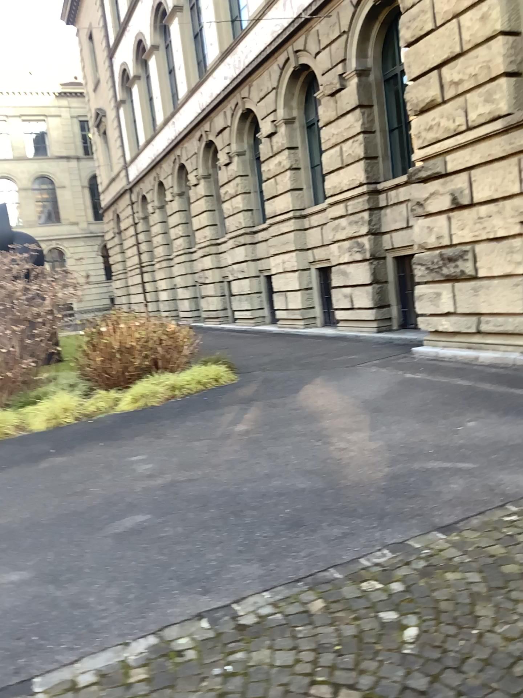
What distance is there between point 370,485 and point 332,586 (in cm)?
134

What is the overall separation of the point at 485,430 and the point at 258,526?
237cm

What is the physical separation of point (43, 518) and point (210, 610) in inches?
84.5

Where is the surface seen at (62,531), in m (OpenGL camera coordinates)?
(-1.41, -1.36, -4.09)

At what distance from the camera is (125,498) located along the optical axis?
4.59 meters

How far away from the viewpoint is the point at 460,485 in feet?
13.0

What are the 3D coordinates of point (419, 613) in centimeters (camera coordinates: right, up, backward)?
(72, -123, -259)

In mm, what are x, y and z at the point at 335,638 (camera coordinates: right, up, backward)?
(325, -1289, -2494)

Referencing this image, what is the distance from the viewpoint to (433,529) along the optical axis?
3.39 metres

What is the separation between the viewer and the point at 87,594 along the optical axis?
3.10m

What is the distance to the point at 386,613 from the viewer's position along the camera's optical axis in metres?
2.62

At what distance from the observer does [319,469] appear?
4660mm

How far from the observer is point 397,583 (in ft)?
9.39

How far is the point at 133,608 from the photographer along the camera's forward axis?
2.92 meters

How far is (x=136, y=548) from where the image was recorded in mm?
3650
